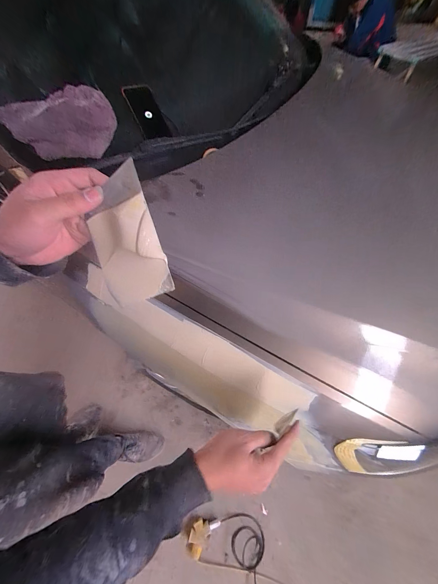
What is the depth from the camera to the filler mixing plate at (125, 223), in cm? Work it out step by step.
Opposite edges: (127, 159), (171, 291)
True size across the view ≈ 14.7 cm
Size in pixels = √((171 − 127)² + (291 − 159)²) = 139 px
Focal length ≈ 230 px
Distance = focal length × true size ÷ size in pixels = 230 × 14.7 ÷ 139 = 24.3 cm
